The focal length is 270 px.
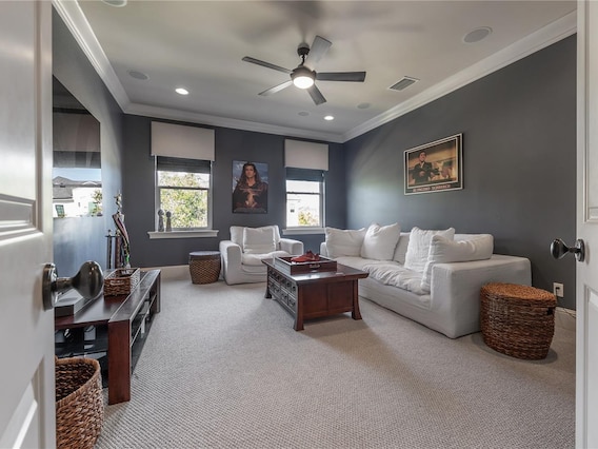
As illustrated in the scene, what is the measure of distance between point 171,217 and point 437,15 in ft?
14.7

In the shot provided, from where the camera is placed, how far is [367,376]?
1.77 meters

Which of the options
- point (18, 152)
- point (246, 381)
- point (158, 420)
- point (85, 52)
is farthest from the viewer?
point (85, 52)

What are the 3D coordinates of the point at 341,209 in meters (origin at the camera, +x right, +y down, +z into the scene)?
(0.94, -0.33, 5.91)

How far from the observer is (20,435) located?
0.43m

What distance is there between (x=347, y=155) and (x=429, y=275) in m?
3.84

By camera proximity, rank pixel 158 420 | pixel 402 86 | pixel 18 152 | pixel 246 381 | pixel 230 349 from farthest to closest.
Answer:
pixel 402 86 → pixel 230 349 → pixel 246 381 → pixel 158 420 → pixel 18 152

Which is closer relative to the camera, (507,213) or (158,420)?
(158,420)

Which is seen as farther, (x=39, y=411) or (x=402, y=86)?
(x=402, y=86)

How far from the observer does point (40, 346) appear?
21.0 inches

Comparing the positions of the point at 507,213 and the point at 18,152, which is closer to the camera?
the point at 18,152

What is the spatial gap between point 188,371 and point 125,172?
12.0 ft

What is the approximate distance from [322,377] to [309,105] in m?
3.76

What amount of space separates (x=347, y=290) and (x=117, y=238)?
7.53 feet

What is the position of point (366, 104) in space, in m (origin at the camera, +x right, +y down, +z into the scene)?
(1.07, -1.86, 4.22)

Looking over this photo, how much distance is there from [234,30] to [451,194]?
121 inches

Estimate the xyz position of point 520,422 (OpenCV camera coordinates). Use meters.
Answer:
(1.13, 1.00, 1.34)

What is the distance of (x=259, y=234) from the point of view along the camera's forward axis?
189 inches

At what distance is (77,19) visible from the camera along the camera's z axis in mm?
2451

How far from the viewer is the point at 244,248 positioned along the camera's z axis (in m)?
4.69

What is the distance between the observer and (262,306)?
321cm

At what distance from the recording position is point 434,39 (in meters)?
2.62

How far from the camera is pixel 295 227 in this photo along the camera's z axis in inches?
220
